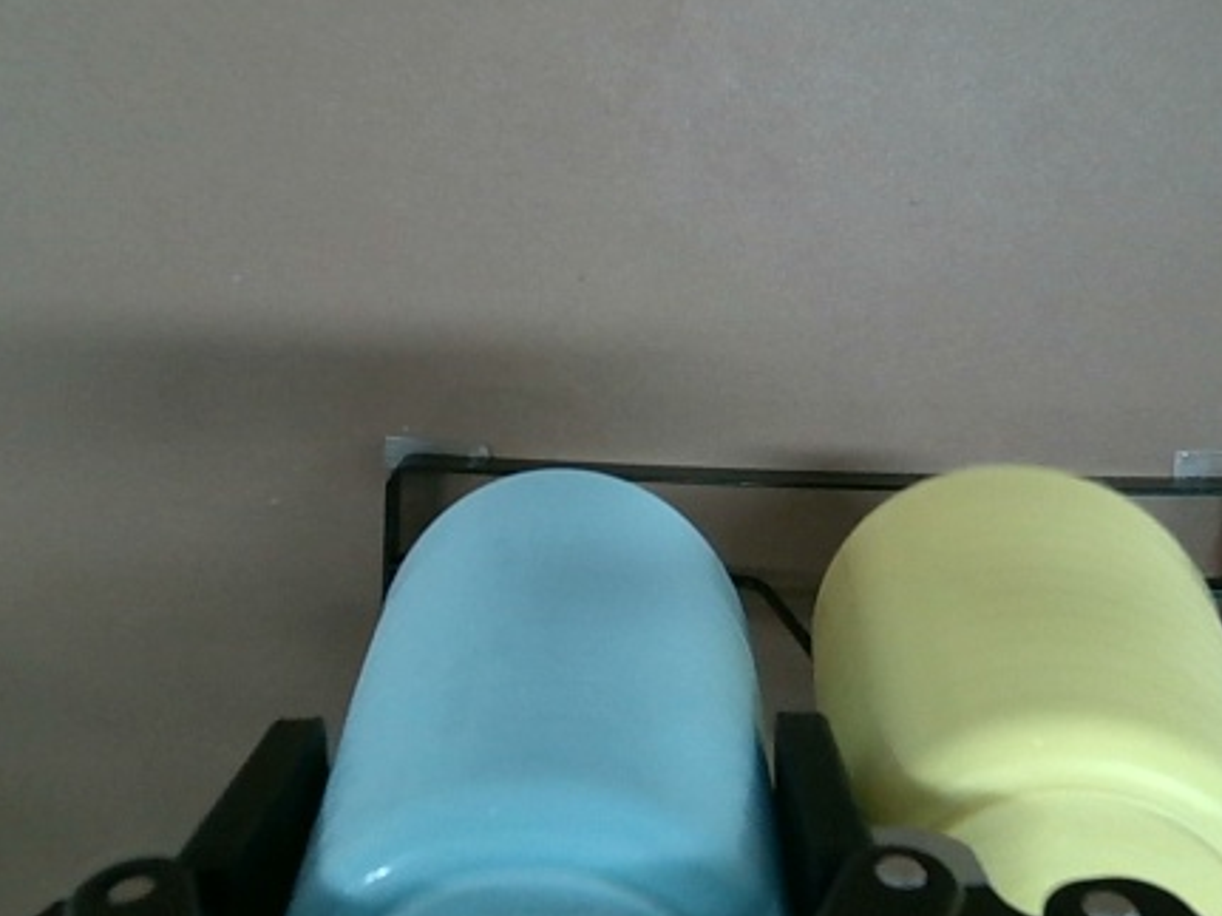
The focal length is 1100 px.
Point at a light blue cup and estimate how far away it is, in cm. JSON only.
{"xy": [542, 747], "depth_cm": 12.1}
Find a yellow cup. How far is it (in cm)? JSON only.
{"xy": [1050, 704], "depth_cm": 15.9}
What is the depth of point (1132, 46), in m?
0.281
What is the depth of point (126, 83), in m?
0.275
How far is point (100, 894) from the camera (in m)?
0.110
